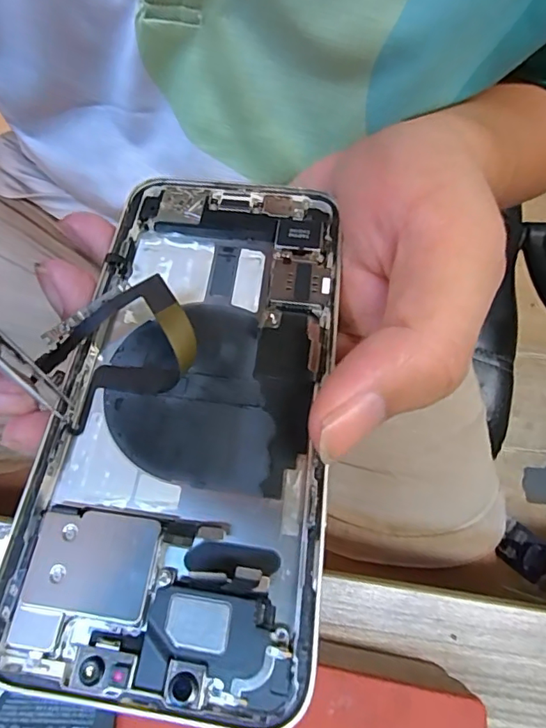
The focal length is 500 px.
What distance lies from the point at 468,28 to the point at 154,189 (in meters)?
0.155

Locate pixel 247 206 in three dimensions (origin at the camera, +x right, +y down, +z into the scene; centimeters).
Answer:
(-0.9, -5.3, 16.5)

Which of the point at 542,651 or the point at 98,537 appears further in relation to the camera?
the point at 542,651

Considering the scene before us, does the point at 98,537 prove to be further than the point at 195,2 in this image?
No

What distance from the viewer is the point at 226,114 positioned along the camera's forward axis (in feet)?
0.835

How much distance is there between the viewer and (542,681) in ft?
0.670

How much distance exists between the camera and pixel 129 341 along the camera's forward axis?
145 millimetres

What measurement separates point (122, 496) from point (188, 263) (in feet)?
0.244

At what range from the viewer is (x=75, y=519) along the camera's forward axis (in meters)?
0.116

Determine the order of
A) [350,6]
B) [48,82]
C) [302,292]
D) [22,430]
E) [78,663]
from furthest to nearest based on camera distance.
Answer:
[48,82] > [350,6] > [302,292] > [22,430] > [78,663]

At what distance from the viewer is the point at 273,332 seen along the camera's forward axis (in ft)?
0.483

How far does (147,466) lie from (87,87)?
23.7 centimetres

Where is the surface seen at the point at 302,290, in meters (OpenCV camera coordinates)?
(0.008, -0.022, 0.150)

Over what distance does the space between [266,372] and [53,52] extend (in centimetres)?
22.5

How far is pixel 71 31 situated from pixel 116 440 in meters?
0.219

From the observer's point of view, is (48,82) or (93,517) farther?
(48,82)

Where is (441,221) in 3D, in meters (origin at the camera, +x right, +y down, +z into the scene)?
(0.041, -0.036, 0.126)

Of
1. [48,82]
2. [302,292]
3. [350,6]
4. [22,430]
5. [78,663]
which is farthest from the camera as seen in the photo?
[48,82]

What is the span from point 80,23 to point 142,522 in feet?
0.785

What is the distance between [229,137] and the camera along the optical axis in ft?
0.867

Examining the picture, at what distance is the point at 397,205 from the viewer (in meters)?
0.133

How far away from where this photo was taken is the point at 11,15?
0.230 meters

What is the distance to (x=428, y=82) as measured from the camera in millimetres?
236
